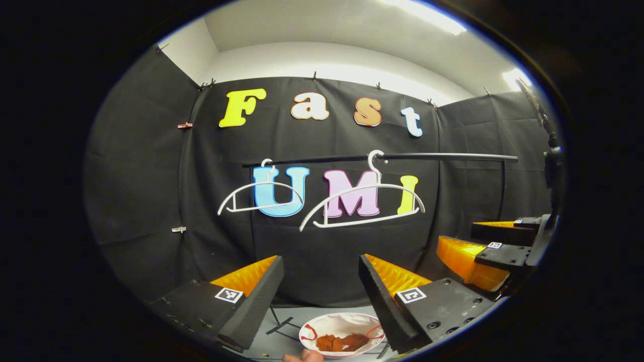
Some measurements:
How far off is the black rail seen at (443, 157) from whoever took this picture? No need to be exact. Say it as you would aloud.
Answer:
Thirty centimetres
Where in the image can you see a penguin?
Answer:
Not in frame
